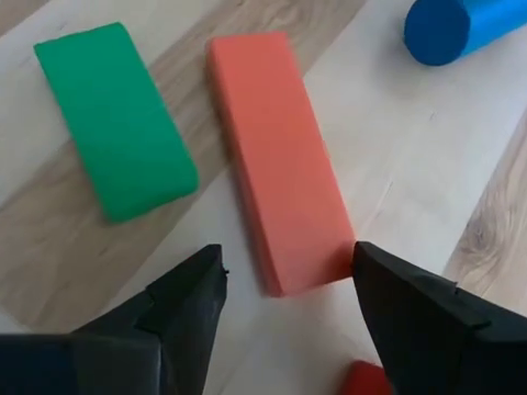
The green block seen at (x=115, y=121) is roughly 2.9 centimetres across.
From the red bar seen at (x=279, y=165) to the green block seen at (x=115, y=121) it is 5.2 centimetres.
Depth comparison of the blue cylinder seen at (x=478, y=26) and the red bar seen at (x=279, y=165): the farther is the blue cylinder.
